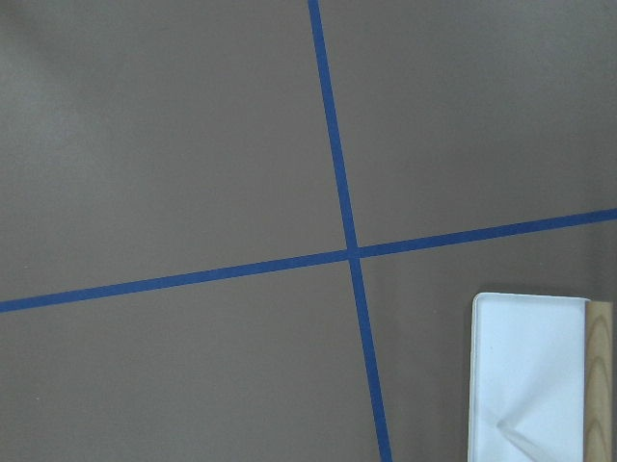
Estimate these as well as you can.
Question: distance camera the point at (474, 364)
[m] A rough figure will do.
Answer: 0.40 metres.

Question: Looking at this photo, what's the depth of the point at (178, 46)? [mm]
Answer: 441 millimetres.

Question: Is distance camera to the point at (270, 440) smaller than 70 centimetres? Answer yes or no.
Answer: Yes.

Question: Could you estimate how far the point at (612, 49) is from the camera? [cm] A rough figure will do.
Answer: 43 centimetres.

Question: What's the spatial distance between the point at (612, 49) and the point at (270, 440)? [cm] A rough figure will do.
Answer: 49 centimetres.

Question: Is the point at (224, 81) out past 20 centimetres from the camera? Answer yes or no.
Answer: Yes.

